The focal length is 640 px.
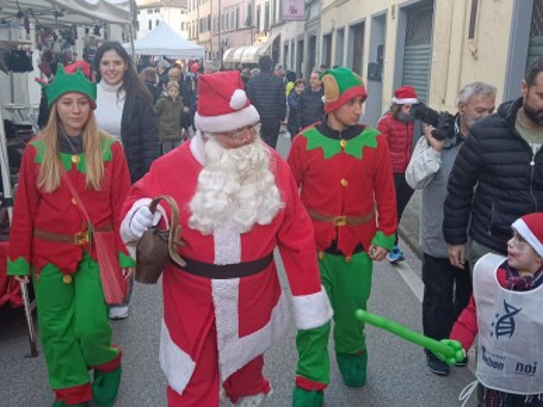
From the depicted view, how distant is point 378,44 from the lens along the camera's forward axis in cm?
1678

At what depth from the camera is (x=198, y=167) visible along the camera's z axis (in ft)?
8.45

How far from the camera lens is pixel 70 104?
10.8 ft

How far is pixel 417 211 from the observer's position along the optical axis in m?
8.66

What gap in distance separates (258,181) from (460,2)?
8.61 metres

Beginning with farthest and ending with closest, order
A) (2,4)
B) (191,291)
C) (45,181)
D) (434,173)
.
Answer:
1. (2,4)
2. (434,173)
3. (45,181)
4. (191,291)

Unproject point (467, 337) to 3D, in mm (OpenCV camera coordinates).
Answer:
(836, 570, 2719)

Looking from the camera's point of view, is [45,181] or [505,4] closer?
[45,181]

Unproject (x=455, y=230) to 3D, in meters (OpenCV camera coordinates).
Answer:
(0.97, 0.14, 3.39)

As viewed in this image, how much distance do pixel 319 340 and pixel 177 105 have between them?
7.02 m

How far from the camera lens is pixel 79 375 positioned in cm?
332

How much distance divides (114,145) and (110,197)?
28cm

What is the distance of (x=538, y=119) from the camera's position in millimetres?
2991

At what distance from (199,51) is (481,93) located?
1707cm

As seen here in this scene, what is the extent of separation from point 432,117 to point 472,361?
162 cm

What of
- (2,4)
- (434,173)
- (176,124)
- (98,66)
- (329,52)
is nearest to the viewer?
(434,173)

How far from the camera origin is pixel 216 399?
8.51 feet

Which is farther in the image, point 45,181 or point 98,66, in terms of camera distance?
point 98,66

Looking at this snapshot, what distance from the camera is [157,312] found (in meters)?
5.05

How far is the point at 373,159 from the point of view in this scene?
3536 mm

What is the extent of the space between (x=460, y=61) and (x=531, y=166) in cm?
750

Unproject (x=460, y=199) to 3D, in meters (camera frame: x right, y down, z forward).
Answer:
(0.99, -0.02, 3.35)

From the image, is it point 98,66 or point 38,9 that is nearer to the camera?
point 98,66
